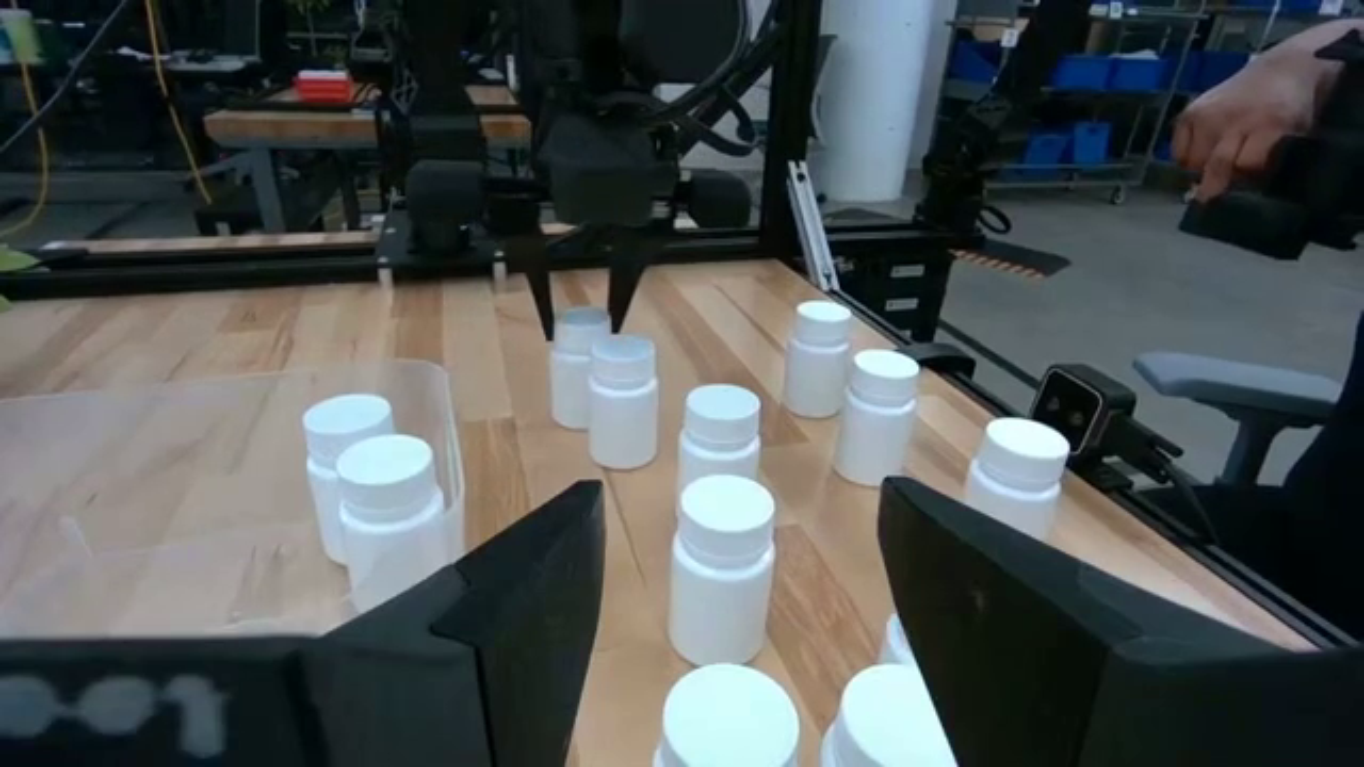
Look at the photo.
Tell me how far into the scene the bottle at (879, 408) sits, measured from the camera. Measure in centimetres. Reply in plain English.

The image puts the bottle at (879, 408) at a depth of 37 centimeters.

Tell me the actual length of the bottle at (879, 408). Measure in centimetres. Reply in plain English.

Based on the photo, the length of the bottle at (879, 408) is estimated at 8 centimeters.

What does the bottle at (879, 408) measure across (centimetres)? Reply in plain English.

To grasp the bottle at (879, 408), the gripper must open about 4 centimeters.

